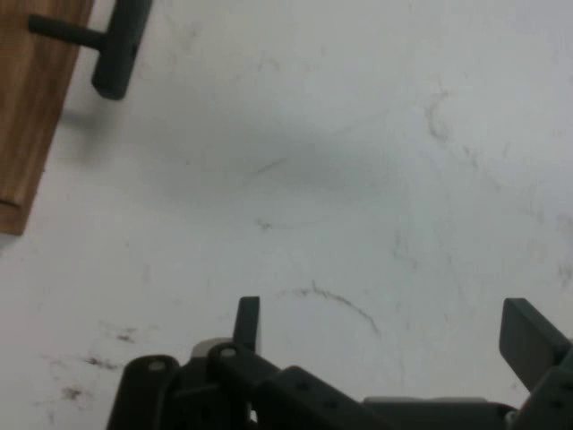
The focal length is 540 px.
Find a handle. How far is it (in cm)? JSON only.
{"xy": [117, 49], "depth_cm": 27.9}
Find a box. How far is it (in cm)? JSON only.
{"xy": [31, 107], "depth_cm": 30.4}
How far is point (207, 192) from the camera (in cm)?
34.1
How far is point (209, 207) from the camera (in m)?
0.340
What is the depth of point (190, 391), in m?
0.119
